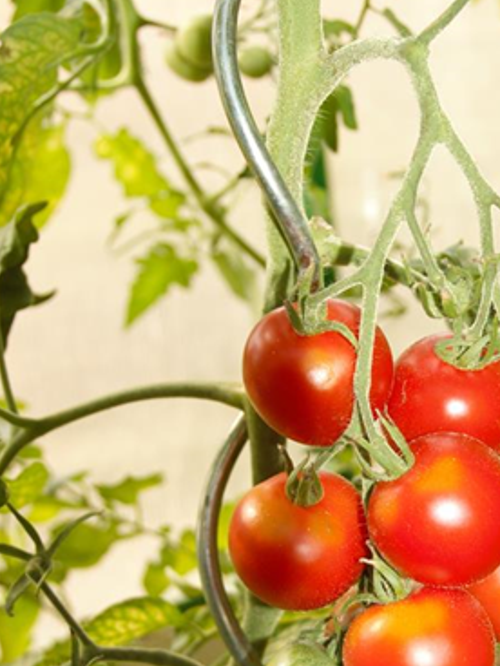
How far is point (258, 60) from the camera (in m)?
0.75
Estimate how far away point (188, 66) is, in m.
0.75
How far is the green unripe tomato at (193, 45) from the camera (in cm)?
70.6
